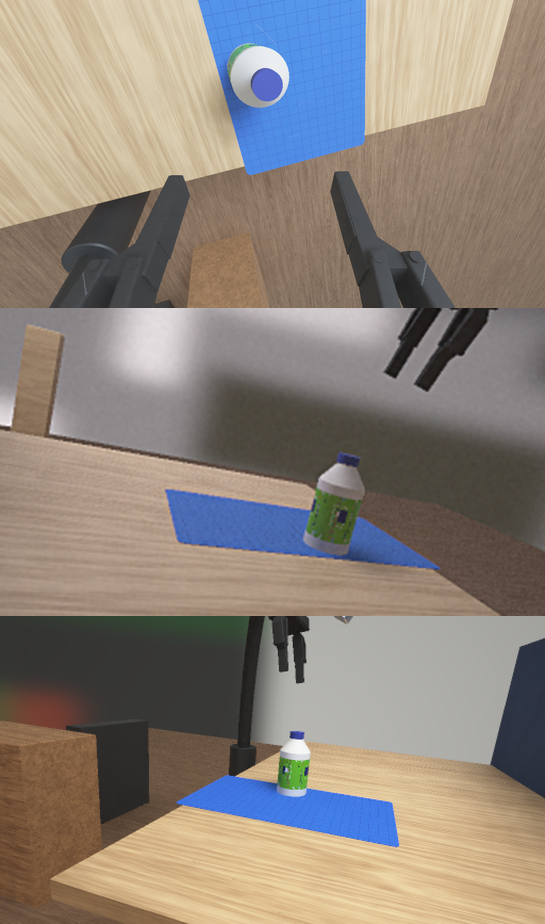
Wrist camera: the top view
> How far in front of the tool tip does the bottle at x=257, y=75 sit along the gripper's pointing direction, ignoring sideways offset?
I'd say 120 mm.
